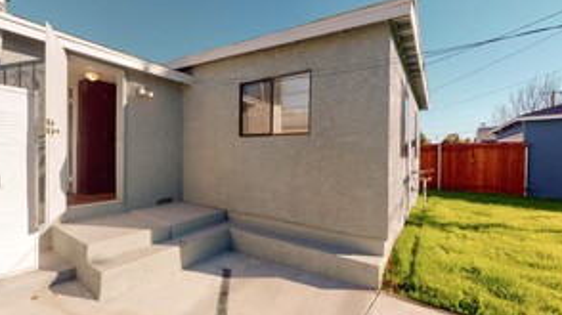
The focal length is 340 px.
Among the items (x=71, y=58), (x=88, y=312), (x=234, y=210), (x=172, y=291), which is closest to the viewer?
(x=88, y=312)

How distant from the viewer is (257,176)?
5.65 m

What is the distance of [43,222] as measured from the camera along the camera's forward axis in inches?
153

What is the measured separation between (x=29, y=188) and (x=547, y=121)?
15.4 meters

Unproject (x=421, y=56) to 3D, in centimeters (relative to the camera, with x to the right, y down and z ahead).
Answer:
(228, -182, 676)

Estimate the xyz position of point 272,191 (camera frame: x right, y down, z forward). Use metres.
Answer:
(-0.30, 0.55, 5.53)

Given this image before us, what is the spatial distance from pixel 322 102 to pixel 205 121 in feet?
7.35

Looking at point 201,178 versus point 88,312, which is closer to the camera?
point 88,312

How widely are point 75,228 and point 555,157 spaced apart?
14.6m

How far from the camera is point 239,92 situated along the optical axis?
5.86 meters

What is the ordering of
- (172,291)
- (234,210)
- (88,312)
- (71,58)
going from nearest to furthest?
(88,312), (172,291), (71,58), (234,210)

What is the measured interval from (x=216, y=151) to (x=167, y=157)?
0.97 meters

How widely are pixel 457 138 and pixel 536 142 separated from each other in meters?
17.2

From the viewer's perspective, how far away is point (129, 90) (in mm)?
5278

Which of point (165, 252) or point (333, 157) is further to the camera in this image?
point (333, 157)

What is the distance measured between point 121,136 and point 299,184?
9.63 ft

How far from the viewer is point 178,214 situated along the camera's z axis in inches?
209

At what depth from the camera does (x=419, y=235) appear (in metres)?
6.70

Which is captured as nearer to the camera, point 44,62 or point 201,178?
point 44,62

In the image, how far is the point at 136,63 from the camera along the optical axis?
17.3 feet

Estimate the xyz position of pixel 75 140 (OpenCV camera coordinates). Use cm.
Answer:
(-412, -34, 601)

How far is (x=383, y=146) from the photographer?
4.82 meters

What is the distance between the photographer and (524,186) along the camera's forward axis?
13.6 meters
